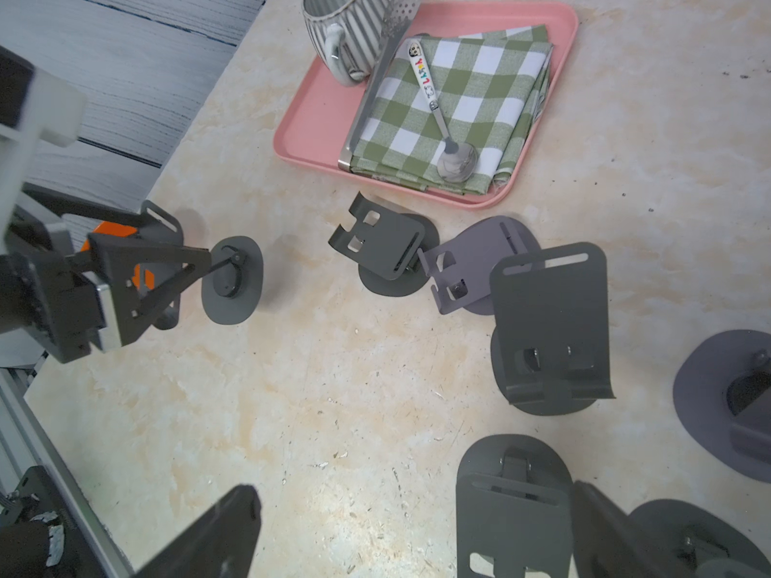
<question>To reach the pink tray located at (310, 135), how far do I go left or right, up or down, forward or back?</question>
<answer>13.3 centimetres left, 8.6 centimetres up and 38.4 centimetres forward</answer>
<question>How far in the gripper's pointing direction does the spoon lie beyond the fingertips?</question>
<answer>Roughly 25.7 centimetres</answer>
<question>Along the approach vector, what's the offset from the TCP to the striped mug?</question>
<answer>Roughly 34.2 centimetres</answer>
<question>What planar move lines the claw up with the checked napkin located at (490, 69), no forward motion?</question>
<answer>7.1 centimetres right and 14.1 centimetres up</answer>
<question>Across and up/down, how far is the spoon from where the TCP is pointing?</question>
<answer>3.7 centimetres right and 6.8 centimetres up</answer>
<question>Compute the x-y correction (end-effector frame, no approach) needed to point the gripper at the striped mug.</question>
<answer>7.5 centimetres left and 18.0 centimetres up</answer>
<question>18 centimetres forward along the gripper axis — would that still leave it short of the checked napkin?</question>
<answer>Yes</answer>
